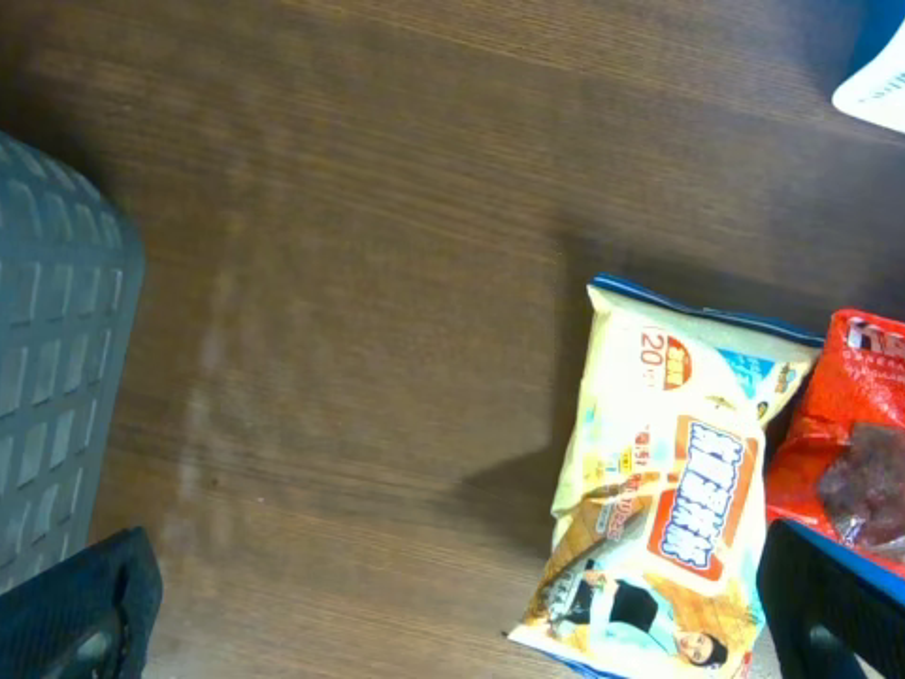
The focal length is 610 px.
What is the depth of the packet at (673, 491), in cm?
31.1
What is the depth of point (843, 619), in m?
0.076
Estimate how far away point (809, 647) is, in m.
0.084
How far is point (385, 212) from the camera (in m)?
0.349
